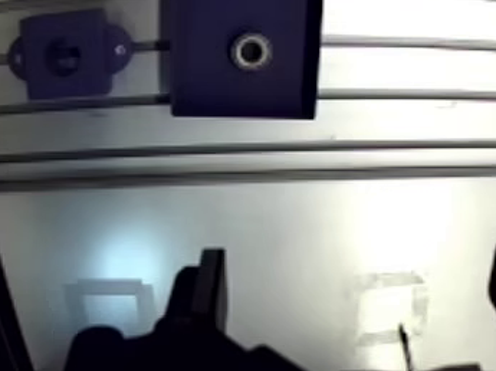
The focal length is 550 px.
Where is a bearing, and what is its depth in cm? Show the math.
Location: (252, 53)
Edge pixels: (230, 51), (271, 51)
Apparent size = 271 - 230 = 41 px
Physical size ≈ 3.4 cm
Distance from the camera = focal length × physical size / apparent size = 550 × 3.4 / 41 = 45.6 cm
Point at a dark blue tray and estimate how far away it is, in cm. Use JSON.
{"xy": [210, 79], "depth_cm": 48.2}
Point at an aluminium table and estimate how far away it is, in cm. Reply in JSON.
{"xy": [479, 207], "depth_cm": 54.2}
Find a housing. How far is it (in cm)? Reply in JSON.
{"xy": [66, 53], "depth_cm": 44.9}
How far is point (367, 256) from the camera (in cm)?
55.9
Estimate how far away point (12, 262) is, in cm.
54.0
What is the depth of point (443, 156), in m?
0.53
